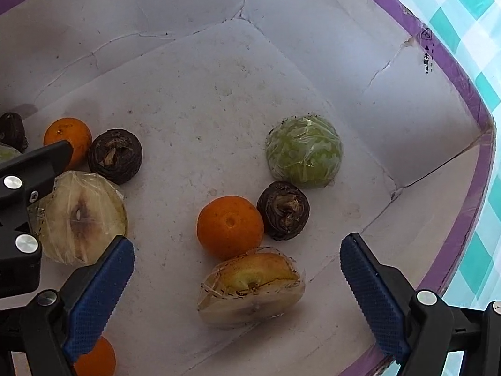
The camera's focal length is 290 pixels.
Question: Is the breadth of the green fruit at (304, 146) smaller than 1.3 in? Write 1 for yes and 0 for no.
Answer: 0

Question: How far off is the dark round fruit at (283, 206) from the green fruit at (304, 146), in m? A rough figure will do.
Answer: 0.04 m

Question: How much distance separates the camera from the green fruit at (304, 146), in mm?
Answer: 195 mm

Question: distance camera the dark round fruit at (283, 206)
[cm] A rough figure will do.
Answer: 19 cm

